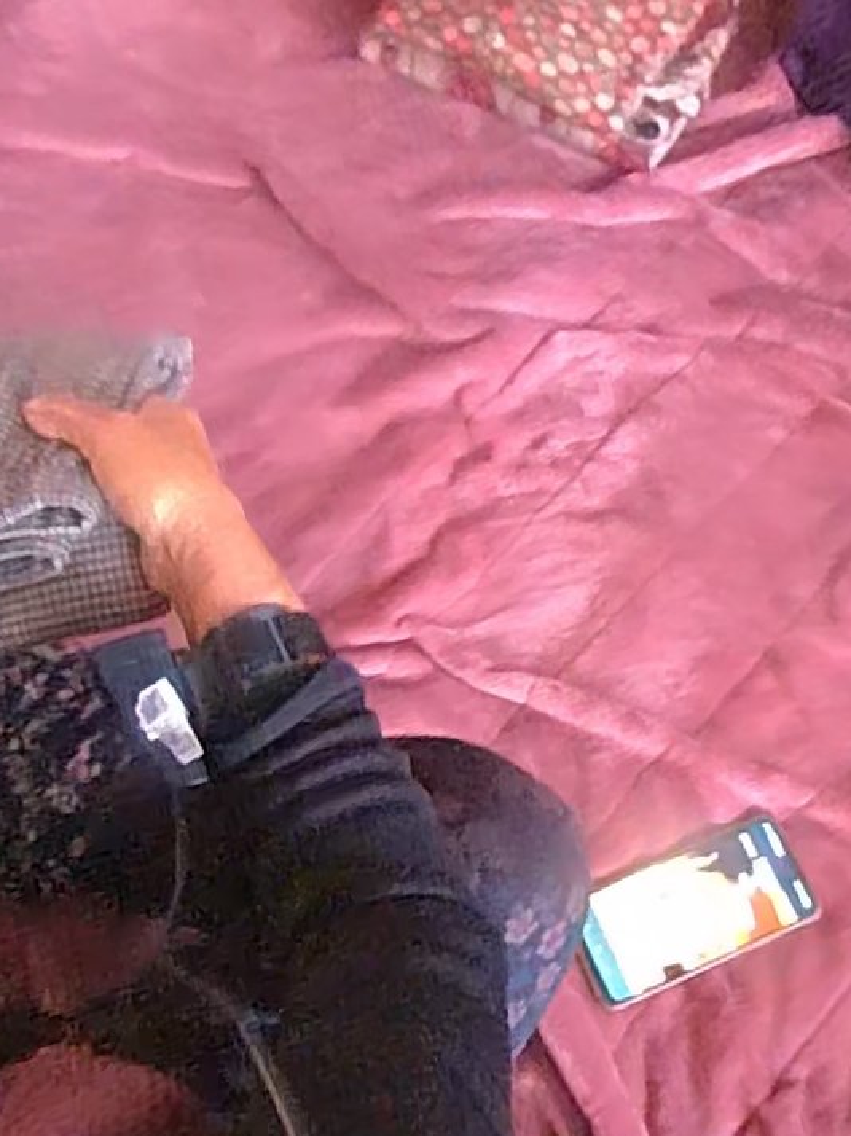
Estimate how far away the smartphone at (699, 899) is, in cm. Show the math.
Opposite edges: (585, 959), (797, 862)
Real size across the line of sight ≈ 15.9 cm
Apparent size = √((797 - 585)² + (959 - 862)²) = 233 px
Focal length ≈ 950 px
Distance from the camera = focal length × real size / apparent size = 950 × 15.9 / 233 = 64.8 cm
